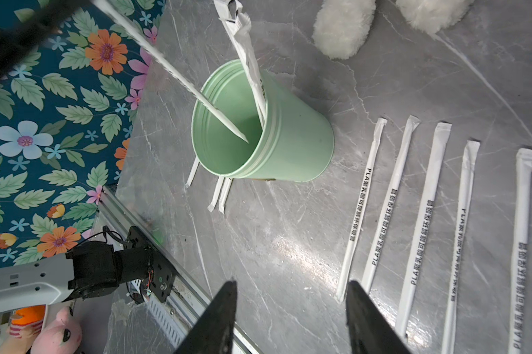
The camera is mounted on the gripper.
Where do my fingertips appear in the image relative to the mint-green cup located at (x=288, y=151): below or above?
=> below
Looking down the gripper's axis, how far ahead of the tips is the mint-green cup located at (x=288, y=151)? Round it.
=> 15cm
